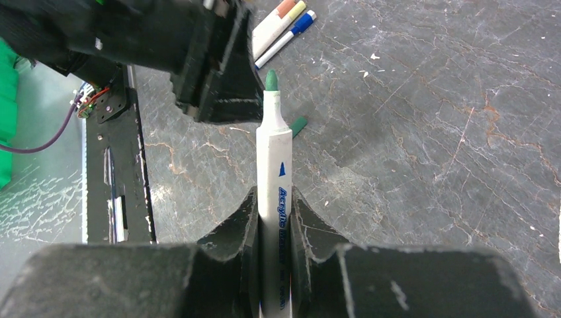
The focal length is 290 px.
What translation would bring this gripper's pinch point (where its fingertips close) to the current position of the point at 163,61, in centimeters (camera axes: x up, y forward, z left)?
(8.9, 5.9, 8.3)

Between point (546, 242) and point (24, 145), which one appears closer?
point (546, 242)

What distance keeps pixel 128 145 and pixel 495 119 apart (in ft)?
1.596

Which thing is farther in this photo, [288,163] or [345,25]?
[345,25]

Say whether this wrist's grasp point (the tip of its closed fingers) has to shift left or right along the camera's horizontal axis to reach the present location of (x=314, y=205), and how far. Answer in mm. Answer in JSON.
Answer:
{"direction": "right", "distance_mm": 39}

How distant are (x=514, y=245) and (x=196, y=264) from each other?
28.2cm

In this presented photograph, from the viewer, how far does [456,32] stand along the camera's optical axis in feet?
1.013

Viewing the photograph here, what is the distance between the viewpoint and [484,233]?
0.781 feet

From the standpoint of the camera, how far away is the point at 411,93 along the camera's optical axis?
305 mm

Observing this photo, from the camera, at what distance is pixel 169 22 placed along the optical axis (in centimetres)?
19.6

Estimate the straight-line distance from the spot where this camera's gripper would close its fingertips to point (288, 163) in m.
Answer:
0.051

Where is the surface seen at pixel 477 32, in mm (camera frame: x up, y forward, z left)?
(135, 300, -210)

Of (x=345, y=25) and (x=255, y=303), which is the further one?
(x=345, y=25)

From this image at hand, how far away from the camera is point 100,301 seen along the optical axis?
0.031 meters

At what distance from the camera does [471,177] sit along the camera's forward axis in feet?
0.839

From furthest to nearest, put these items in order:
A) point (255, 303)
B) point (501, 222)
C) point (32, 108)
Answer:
point (32, 108), point (501, 222), point (255, 303)

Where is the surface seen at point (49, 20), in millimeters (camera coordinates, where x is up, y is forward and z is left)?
(84, 171, 138)

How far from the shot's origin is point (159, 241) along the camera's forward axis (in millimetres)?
370

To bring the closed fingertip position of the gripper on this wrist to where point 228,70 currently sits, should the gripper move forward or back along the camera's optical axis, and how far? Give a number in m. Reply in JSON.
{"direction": "forward", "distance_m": 0.075}

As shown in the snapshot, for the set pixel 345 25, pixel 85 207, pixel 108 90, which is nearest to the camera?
pixel 345 25

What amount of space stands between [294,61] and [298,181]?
168mm

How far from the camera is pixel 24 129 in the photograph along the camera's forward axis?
2.026 feet

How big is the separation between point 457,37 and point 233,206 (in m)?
0.313

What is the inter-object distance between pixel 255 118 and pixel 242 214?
0.183m

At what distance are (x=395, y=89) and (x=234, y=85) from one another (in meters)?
0.182

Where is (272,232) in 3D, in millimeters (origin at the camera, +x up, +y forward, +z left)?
(-26, 105, 2)

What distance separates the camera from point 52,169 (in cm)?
51.9
